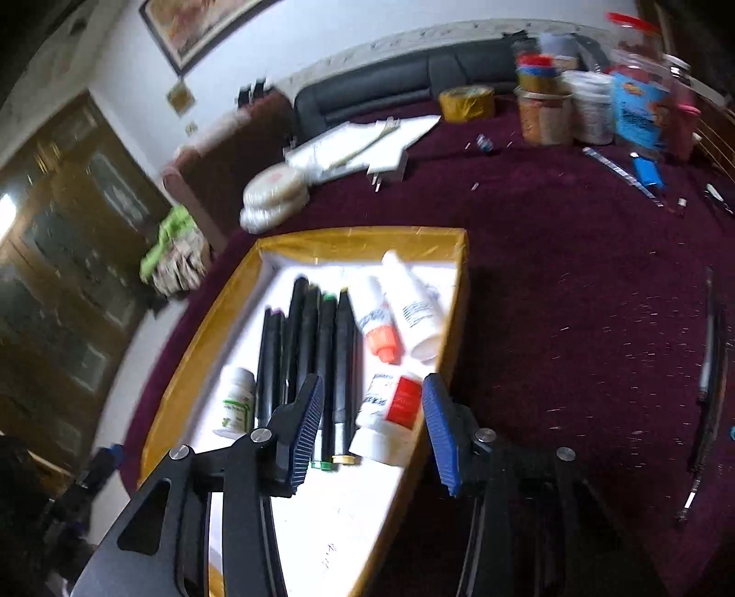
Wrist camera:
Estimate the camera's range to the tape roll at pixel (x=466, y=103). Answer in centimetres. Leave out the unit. 37.8
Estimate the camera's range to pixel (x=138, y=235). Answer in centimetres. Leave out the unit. 216.1
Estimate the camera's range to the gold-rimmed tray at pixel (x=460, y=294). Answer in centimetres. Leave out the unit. 17.1
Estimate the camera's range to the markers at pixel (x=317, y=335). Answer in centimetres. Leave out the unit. 22.3
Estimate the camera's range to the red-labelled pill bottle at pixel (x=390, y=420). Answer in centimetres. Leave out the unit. 14.1
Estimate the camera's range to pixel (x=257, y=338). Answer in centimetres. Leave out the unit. 26.0
